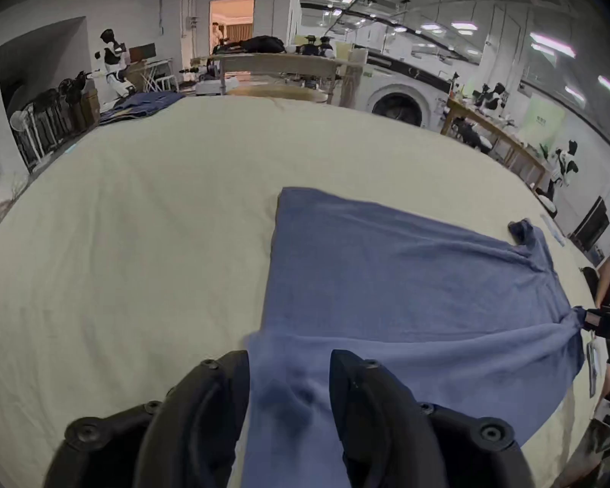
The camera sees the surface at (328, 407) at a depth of 5 inches.
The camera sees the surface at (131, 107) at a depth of 18 inches.
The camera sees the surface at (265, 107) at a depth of 22 inches.
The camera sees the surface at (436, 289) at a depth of 8 inches.
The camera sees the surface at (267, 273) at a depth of 7 inches.
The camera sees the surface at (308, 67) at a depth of 41 inches.
